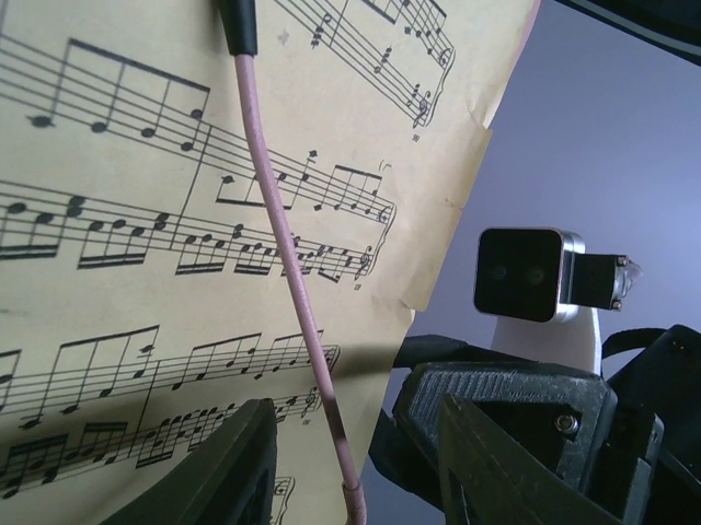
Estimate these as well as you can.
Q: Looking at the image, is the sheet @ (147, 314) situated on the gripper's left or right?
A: left
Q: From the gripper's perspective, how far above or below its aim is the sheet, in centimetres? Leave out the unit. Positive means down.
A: -3.2
